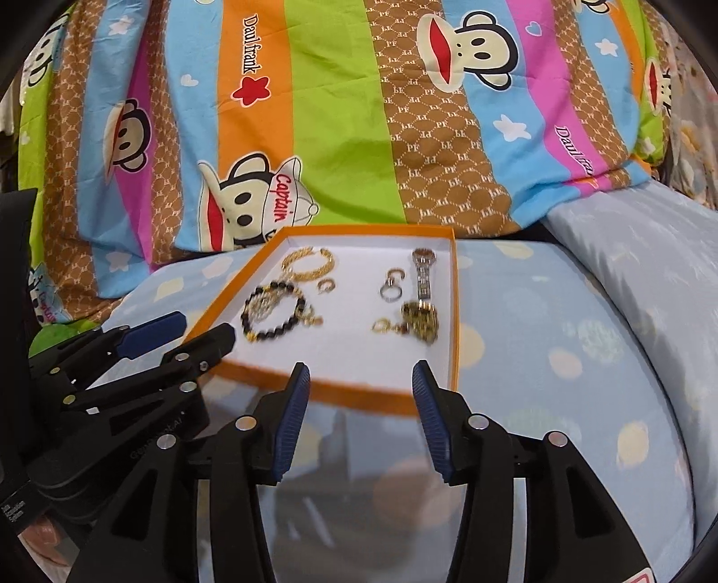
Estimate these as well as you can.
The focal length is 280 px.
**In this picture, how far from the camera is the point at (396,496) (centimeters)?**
Its depth is about 12.4 centimeters.

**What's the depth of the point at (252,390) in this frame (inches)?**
It's 7.4 inches away.

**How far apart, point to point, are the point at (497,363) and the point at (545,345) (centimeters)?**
About 4.7 centimeters, straight-line.

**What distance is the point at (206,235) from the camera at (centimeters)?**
I'd say 41.8 centimeters.

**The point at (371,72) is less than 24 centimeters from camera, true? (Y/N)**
N

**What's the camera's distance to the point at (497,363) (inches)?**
Close to 7.1 inches.

